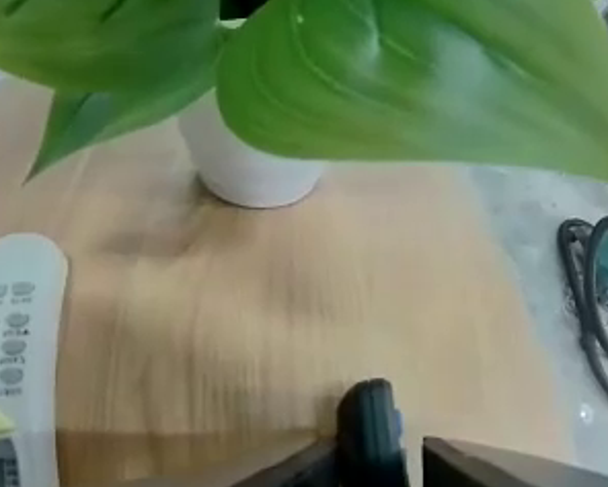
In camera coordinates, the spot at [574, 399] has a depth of 563 millimetres.
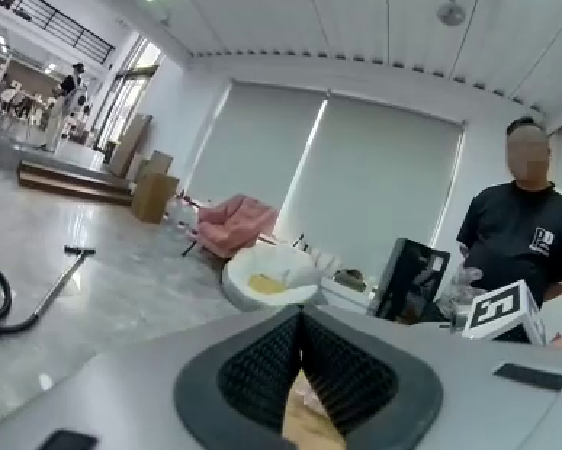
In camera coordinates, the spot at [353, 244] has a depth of 2380 millimetres.
